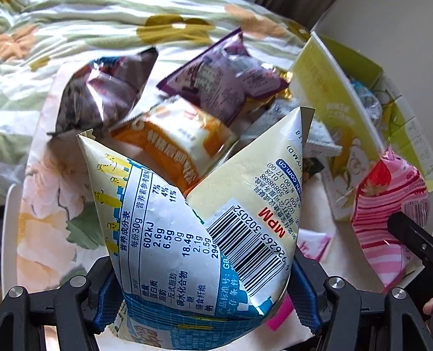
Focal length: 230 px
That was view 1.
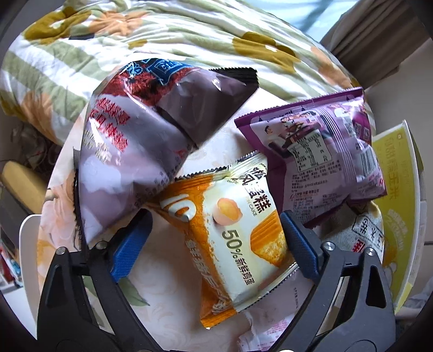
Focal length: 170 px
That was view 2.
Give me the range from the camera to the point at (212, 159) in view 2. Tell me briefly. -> It's about 6.0 inches away.
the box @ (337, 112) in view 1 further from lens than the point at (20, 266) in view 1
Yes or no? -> Yes
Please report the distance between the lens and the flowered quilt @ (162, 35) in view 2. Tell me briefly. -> That's 16.0 inches.
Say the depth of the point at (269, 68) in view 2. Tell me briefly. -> It's 18.1 inches away.
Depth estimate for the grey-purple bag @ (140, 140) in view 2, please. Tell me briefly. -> 2.9 inches, roughly.
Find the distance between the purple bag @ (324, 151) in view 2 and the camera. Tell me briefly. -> Estimated at 4.0 inches.
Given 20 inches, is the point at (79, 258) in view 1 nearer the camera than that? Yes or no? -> Yes
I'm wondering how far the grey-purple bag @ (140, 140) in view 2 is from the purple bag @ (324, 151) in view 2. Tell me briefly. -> The distance is about 4.6 inches.
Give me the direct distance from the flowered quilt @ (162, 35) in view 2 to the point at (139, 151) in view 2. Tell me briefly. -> Close to 22.3 inches.
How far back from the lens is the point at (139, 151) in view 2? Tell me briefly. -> The camera is 2.9 inches from the point at (139, 151) in view 2.
